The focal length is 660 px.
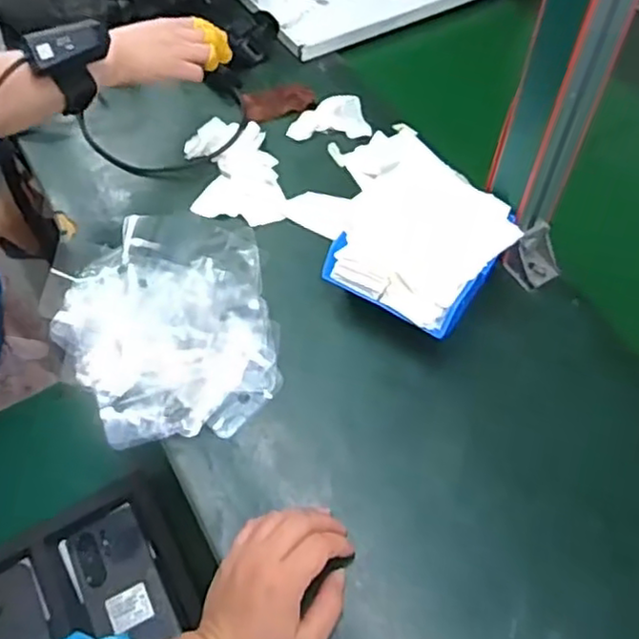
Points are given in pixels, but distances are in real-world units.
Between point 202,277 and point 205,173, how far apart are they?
0.577 ft

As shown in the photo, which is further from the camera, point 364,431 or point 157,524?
point 157,524

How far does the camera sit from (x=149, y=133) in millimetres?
760

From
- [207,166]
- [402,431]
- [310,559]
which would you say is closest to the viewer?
[310,559]

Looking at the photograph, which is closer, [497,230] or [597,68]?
[597,68]

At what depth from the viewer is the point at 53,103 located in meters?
0.599

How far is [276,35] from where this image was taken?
2.684ft

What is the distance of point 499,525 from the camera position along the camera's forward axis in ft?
1.620

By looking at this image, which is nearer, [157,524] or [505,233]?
[505,233]

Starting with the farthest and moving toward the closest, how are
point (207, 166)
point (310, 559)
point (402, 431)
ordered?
point (207, 166)
point (402, 431)
point (310, 559)

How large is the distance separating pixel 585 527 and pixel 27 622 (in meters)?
0.549

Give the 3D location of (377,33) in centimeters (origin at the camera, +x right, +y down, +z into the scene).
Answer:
(7.5, -37.1, 85.7)

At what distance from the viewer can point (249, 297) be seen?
59.7cm

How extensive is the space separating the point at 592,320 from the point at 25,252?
0.927 meters

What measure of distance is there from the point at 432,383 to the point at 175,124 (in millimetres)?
435

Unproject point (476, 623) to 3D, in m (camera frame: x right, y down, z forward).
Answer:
(0.109, 0.212, 0.461)

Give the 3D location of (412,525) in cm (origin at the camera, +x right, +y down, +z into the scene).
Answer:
(7.1, 15.6, 50.2)

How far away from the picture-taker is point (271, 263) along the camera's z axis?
0.650 metres

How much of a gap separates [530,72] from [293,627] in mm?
425

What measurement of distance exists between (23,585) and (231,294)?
1.290 ft

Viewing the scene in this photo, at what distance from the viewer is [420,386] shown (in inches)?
22.21

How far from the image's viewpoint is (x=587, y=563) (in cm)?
47.8

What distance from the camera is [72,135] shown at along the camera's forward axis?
29.83 inches
